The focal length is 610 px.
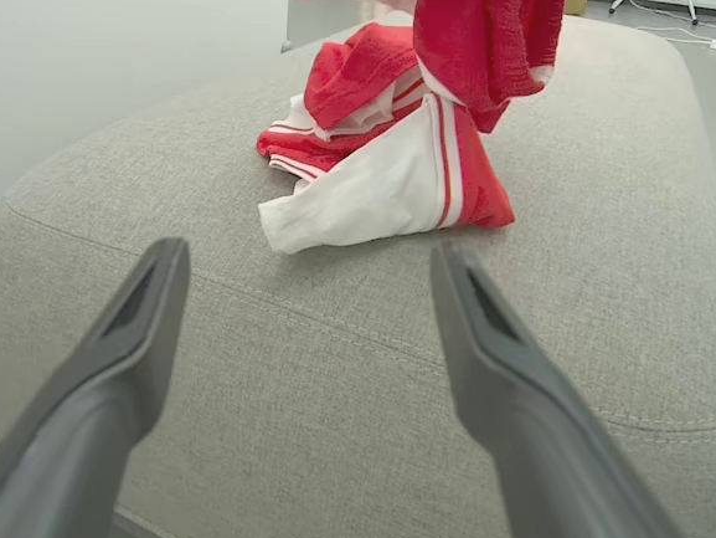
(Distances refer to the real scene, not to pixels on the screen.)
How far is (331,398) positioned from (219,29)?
95.5 cm

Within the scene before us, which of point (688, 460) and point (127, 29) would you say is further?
point (127, 29)

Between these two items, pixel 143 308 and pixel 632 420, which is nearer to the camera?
pixel 143 308

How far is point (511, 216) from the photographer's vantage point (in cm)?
39.9

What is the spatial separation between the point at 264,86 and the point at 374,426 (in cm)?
40.5

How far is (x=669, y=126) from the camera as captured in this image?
24.39 inches

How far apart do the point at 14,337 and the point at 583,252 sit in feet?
1.335

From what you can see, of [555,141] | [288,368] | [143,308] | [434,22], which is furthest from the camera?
[555,141]

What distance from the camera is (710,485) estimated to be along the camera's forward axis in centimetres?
31.9

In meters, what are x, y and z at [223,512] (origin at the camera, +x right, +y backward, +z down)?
(-0.092, -0.409, 0.169)

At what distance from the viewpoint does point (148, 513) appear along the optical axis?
17.95 inches

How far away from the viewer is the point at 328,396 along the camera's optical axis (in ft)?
1.154

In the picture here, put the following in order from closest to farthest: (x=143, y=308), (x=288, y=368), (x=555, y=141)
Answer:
(x=143, y=308), (x=288, y=368), (x=555, y=141)

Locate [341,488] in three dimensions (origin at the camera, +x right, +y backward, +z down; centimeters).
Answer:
(-1.0, -36.0, 13.1)

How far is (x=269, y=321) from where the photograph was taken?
1.195 feet

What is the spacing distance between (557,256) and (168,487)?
311mm

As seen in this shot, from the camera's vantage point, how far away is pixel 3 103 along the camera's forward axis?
0.706 meters

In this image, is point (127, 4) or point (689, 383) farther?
point (127, 4)

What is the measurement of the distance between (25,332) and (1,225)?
3.40 inches

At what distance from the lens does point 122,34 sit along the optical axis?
874 mm

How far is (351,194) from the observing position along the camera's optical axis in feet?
1.171

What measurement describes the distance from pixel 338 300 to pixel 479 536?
0.152m

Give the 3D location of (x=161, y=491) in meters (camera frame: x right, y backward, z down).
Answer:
(-0.143, -0.430, 0.164)
